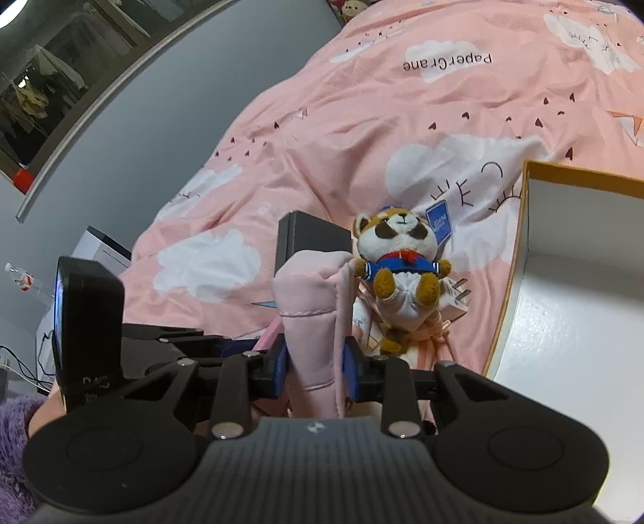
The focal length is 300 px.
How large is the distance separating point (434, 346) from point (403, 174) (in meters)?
0.187

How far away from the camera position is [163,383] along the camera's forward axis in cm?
7.7

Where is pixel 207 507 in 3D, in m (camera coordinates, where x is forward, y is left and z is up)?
(0.036, 0.018, -0.039)

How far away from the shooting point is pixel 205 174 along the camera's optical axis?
1.844 feet

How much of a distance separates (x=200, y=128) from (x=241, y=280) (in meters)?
1.301

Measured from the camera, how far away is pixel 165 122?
1149 mm

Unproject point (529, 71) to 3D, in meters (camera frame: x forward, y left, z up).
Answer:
(0.306, -0.336, 0.317)

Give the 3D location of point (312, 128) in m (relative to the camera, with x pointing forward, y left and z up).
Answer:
(0.404, 0.006, 0.207)

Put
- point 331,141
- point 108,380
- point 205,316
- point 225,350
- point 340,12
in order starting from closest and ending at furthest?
point 108,380
point 225,350
point 205,316
point 331,141
point 340,12

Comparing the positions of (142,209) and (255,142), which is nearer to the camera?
(255,142)

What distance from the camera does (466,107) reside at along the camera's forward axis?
0.301 meters

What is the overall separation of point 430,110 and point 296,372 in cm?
34.5

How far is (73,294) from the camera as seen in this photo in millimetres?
94

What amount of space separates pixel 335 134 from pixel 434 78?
0.850 ft

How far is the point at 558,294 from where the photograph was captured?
0.201 m

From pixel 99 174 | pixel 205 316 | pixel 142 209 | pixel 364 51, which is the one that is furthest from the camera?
pixel 142 209

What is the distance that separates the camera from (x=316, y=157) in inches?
13.57

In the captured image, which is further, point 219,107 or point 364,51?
point 219,107

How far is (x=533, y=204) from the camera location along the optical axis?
0.549ft

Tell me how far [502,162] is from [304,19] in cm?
189.8

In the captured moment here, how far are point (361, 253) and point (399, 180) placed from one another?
0.120 m

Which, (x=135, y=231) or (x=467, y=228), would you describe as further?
(x=135, y=231)

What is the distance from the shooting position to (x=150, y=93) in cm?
104.6
